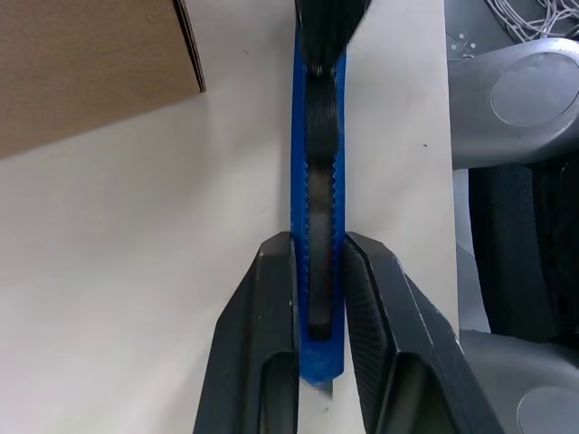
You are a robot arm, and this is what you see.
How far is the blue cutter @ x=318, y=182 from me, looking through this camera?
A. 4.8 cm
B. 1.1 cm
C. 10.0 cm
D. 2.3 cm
C
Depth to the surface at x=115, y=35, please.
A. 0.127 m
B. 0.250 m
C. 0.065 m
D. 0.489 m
C
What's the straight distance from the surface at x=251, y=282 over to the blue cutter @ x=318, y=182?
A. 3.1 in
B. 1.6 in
B
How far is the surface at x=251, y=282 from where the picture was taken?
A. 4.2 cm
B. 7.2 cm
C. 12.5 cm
B
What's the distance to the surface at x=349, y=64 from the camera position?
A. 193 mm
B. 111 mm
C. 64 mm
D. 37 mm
B
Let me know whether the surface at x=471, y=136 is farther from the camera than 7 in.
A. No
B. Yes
B
